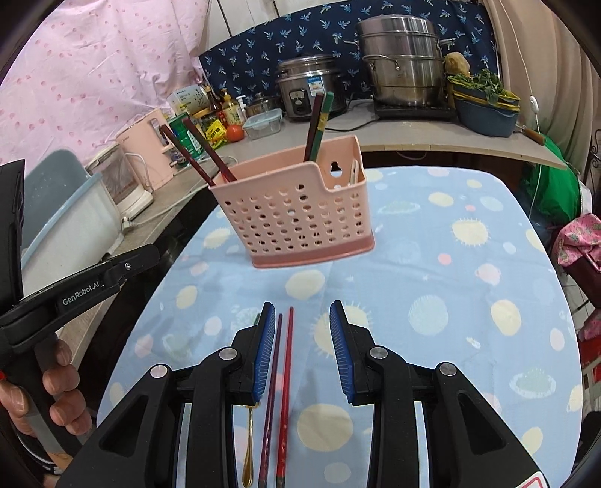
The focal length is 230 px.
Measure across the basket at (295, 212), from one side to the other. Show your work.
Actual size ≈ 16.1 cm
Opposite edges: (281, 151), (306, 264)
Apparent size = √((306 − 281)² + (264 − 151)²) = 116 px
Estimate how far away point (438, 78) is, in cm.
48.5
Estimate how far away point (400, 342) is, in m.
0.21
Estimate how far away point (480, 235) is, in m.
0.27
